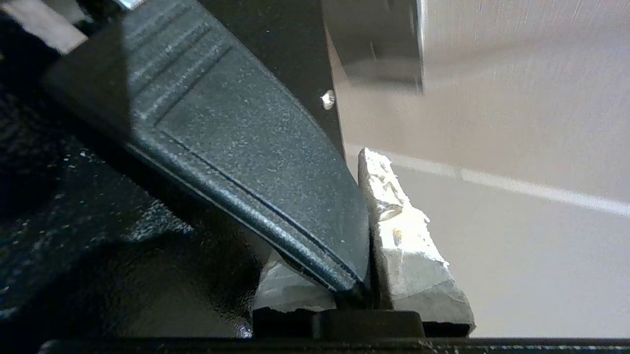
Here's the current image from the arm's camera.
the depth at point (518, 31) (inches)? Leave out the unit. 9.6
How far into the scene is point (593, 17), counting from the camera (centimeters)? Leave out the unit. 21.3
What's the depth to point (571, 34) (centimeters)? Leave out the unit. 23.0
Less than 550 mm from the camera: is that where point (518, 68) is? Yep.
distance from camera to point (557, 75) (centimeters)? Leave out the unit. 26.6
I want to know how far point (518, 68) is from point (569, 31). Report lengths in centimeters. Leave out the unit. 5.0
